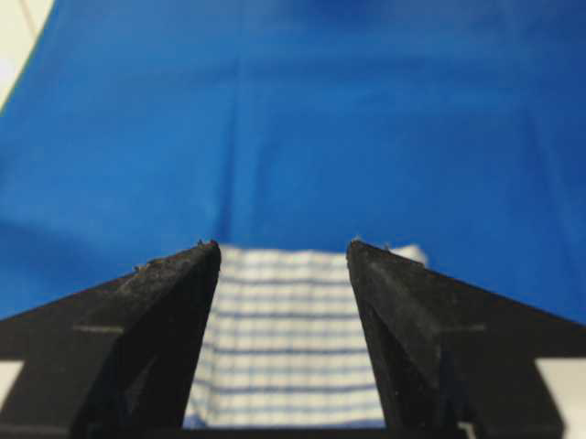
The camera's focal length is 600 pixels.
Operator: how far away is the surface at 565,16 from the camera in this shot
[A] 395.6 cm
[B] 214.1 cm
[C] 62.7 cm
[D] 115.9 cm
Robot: C
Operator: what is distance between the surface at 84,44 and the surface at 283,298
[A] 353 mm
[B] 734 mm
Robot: A
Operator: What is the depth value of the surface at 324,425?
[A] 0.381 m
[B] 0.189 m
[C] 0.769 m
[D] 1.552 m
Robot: A
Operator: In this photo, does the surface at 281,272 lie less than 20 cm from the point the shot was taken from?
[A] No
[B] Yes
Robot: A
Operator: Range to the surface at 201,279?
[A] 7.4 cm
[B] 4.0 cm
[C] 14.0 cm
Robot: C
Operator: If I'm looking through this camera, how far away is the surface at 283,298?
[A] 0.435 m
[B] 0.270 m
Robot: A
